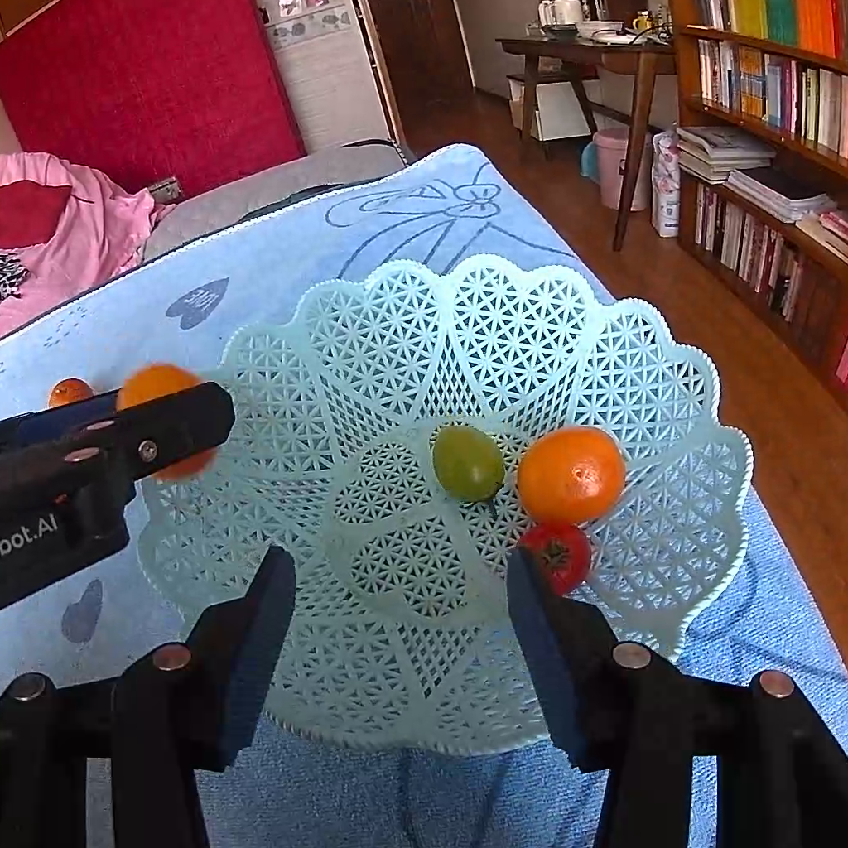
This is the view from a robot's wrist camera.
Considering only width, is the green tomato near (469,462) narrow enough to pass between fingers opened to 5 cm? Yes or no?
Yes
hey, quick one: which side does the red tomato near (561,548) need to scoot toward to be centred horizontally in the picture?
left
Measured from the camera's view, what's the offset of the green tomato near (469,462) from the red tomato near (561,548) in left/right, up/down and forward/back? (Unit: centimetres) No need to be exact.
left by 3, up by 3 and forward by 3
